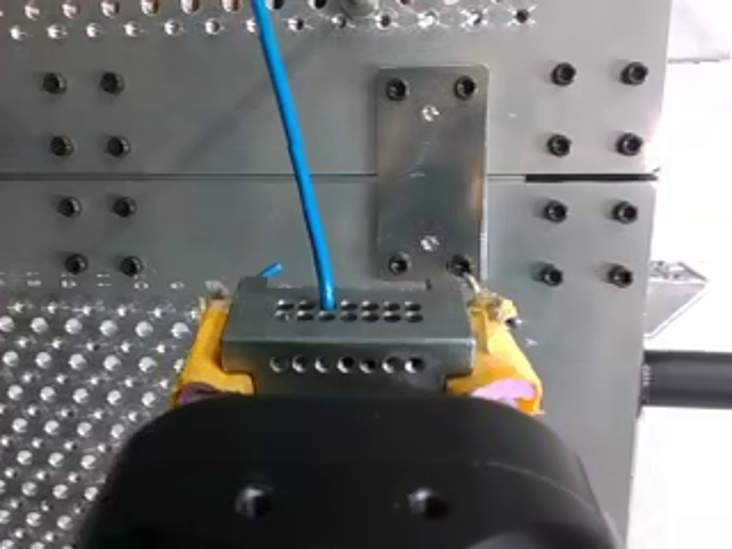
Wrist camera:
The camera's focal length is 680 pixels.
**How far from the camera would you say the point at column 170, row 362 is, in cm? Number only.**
37

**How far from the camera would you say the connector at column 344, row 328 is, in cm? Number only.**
12

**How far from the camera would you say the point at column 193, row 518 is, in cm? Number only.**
7

